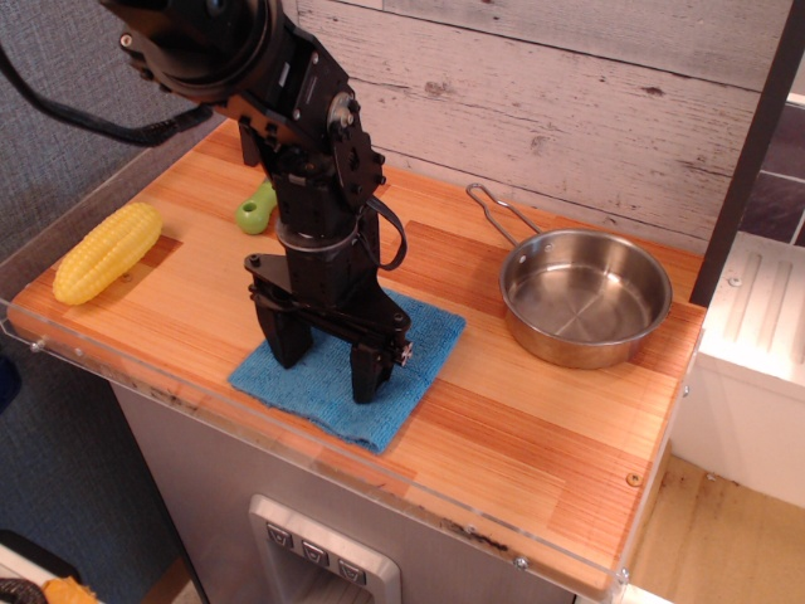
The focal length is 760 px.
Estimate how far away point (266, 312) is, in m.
0.42
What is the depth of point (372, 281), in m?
0.41
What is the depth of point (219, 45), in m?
0.23
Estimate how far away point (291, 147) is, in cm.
36.6
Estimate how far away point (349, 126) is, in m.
0.33
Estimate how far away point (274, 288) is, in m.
0.42
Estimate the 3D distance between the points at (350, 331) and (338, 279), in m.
0.04
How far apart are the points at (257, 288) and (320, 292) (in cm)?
5.9
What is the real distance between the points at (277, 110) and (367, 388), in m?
0.18
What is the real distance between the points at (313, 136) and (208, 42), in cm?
7.9
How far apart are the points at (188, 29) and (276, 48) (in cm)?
3.1
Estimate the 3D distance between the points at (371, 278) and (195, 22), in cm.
20.6
